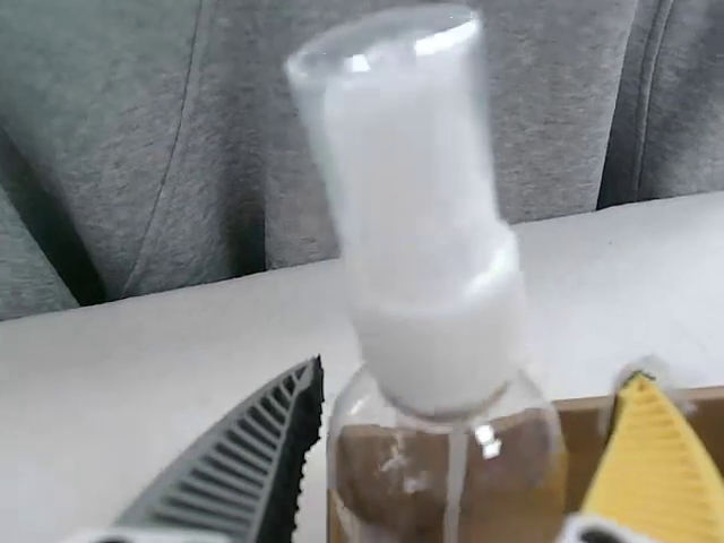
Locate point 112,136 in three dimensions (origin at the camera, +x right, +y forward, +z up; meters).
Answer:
(-0.127, 0.260, 0.070)

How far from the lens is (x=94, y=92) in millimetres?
246

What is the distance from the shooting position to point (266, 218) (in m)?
0.304

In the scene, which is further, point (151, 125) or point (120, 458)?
point (151, 125)

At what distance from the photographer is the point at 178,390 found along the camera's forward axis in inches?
8.85

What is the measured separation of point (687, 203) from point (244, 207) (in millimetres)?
271

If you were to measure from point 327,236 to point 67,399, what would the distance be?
156 mm

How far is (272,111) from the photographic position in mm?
266

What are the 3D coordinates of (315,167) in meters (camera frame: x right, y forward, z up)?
(-0.027, 0.289, 0.060)

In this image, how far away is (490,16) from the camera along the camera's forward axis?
0.251 metres

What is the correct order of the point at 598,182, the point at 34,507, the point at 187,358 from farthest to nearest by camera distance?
the point at 598,182, the point at 187,358, the point at 34,507

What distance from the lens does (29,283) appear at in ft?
0.965

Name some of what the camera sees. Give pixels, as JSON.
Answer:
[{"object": "capped bottle", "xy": [421, 327]}]

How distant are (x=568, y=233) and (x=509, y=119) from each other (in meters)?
0.076

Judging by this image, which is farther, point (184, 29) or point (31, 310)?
point (31, 310)

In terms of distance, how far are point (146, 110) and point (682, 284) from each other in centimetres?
28.2

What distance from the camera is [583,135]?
0.307 metres

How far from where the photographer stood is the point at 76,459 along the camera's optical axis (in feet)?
0.679
